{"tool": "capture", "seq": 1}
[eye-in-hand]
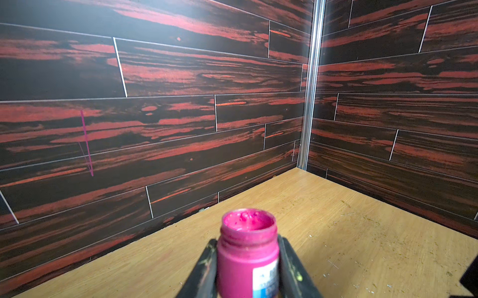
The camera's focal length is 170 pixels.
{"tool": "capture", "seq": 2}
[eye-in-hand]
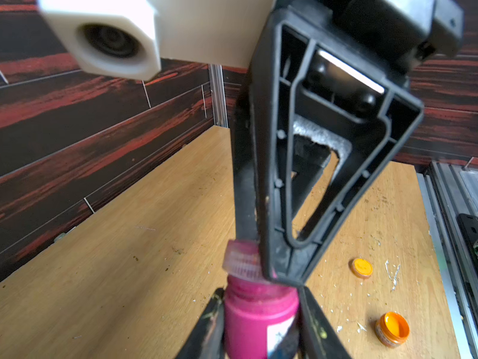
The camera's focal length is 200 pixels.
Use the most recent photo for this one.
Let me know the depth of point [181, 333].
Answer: 11.5 inches
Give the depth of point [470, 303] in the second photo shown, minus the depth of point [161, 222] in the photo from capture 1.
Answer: -9.3 inches
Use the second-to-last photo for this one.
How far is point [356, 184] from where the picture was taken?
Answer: 28.6 inches
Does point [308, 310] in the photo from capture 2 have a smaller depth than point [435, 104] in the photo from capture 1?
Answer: yes
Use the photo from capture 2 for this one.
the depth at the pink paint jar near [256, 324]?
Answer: 2.7 inches
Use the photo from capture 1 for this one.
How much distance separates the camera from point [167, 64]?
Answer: 16.1 inches
